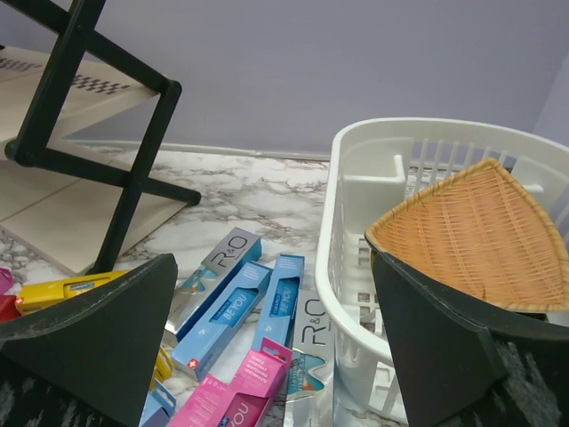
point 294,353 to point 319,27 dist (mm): 554
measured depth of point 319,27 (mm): 629
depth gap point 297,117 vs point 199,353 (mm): 364
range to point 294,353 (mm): 376
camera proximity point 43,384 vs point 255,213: point 43,384
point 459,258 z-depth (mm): 445
